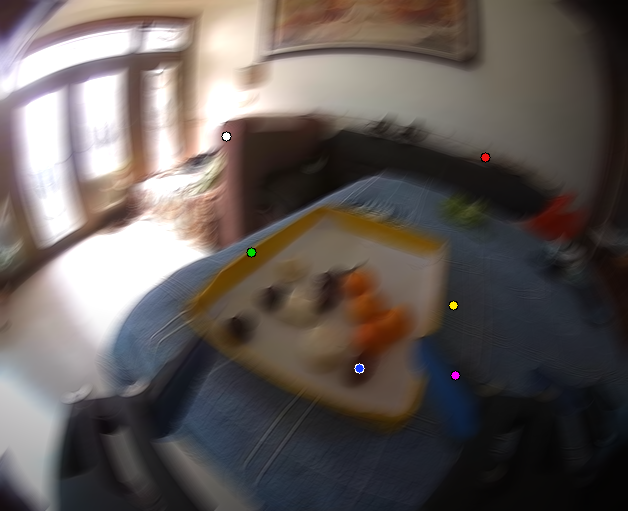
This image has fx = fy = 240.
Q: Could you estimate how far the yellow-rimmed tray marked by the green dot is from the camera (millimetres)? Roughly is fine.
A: 294 millimeters
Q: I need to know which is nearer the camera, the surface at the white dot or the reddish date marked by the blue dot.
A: the reddish date marked by the blue dot
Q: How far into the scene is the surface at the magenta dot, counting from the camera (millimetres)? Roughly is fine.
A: 69 millimeters
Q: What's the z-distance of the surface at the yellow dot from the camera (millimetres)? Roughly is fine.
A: 296 millimeters
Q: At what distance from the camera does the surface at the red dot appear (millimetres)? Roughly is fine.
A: 1273 millimeters
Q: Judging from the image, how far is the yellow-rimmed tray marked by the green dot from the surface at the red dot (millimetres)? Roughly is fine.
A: 1795 millimeters
